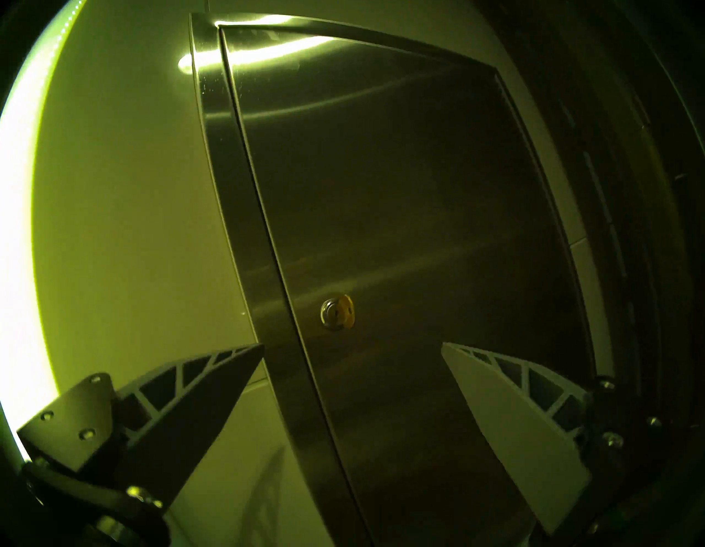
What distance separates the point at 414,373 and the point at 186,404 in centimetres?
17.0

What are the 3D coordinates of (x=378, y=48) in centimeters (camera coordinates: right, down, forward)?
(2.9, -24.2, 25.4)

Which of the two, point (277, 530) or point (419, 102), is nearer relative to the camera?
point (277, 530)

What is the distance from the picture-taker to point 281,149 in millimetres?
187

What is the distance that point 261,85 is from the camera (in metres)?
0.188

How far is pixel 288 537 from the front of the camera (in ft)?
0.481

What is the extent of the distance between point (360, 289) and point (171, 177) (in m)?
0.146

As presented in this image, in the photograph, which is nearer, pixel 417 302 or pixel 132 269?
pixel 132 269

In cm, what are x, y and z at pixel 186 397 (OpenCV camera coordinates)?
(-4.5, 3.3, 6.6)

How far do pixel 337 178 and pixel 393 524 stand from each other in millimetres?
268

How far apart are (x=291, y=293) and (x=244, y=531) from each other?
0.157 m

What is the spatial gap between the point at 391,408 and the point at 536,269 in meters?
0.246

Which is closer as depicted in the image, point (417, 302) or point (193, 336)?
point (193, 336)

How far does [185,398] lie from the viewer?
66 mm

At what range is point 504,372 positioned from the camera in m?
0.082

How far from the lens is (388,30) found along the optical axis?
27.3cm

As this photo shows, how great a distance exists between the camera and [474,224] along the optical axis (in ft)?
0.859

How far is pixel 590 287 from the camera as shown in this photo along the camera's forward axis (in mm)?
395

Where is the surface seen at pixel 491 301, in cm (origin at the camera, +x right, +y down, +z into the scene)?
(13.8, 2.6, 25.4)

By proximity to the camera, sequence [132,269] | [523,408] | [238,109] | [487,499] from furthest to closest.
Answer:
[487,499], [238,109], [132,269], [523,408]

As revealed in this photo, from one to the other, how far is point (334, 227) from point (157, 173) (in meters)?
0.122

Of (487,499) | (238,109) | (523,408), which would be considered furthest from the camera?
(487,499)

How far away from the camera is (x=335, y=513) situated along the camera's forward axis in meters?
0.158
